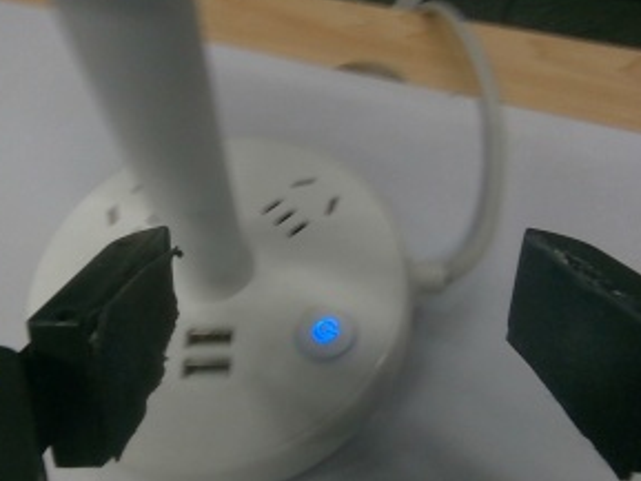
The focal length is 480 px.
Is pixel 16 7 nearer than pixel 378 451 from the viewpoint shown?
No

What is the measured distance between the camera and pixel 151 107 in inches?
3.36

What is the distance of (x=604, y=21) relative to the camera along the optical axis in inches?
50.67

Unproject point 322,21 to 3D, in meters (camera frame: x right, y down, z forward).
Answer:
(0.001, -0.141, 0.307)

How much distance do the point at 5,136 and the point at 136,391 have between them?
0.204 metres

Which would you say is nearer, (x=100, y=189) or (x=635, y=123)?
(x=100, y=189)

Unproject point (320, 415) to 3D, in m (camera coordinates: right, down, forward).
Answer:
(0.000, 0.044, 0.122)

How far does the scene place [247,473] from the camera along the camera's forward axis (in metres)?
0.117

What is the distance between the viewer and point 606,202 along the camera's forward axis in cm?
19.5

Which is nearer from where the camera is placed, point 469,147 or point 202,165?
point 202,165

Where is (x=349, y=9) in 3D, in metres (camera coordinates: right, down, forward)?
(0.019, -0.151, 0.313)

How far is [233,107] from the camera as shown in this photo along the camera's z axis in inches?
9.13

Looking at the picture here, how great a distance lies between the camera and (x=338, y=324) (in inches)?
5.34

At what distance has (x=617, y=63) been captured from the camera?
0.897ft

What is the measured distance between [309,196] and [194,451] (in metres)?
0.085

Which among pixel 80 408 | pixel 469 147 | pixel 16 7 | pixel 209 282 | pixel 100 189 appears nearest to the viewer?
pixel 80 408

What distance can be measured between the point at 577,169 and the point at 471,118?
1.95 inches

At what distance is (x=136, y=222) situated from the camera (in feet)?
0.510

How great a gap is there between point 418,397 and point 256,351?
0.187 feet

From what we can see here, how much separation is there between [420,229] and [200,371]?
10.2 cm

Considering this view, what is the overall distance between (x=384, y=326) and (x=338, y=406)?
0.026m

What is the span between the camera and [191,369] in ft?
0.420

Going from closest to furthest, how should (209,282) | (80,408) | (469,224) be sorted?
(80,408)
(209,282)
(469,224)
